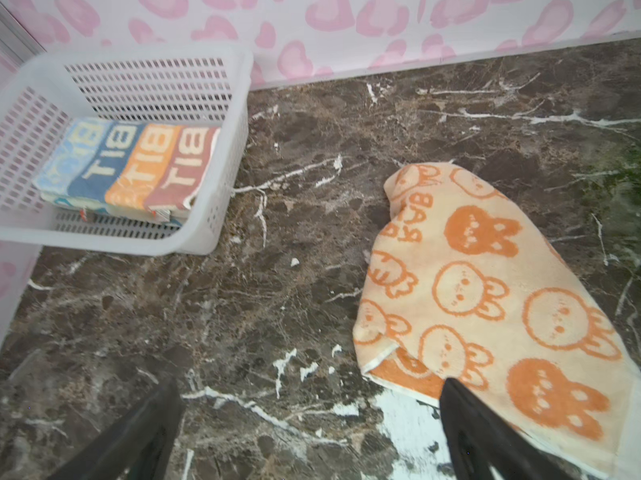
3D dist the point at (581, 426) to the point at (0, 446) (cm) = 55.5
the point at (326, 207) depth (cm) = 34.3
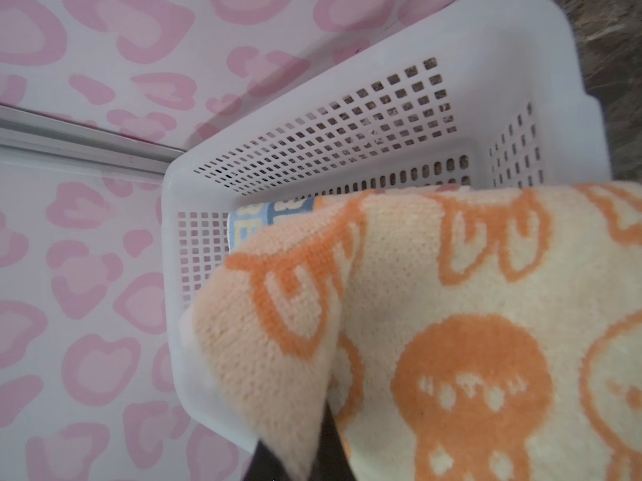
3D dist the point at (31, 408) to the point at (29, 430) (cm) = 1.7
the point at (88, 216) depth (cm) = 28.7
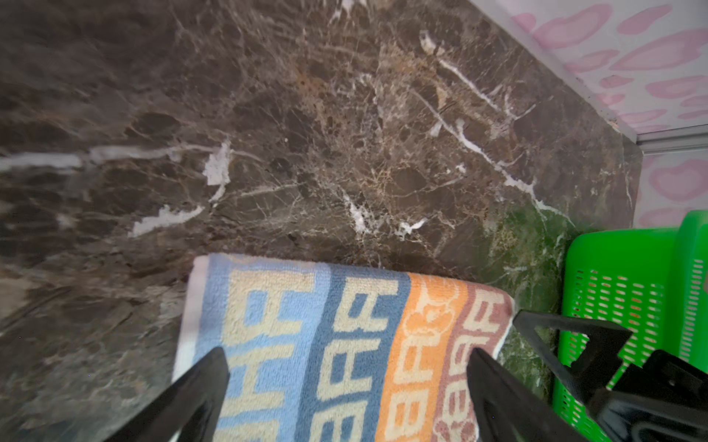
3D dist the point at (389, 92) to the point at (158, 160) (cm) = 13.8
the point at (389, 92) depth (cm) = 16.8
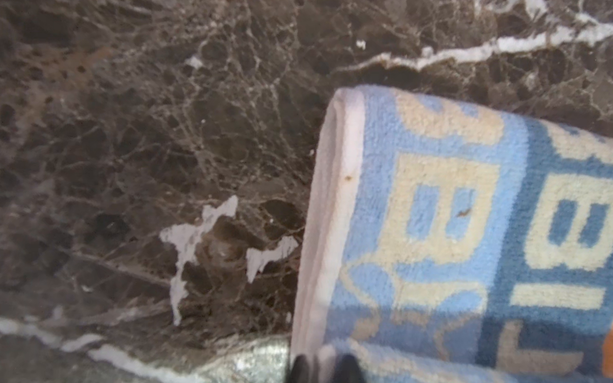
3D dist the point at (423, 121) to the point at (167, 324) (cm) = 10.6
the point at (96, 56) depth (cm) = 9.9
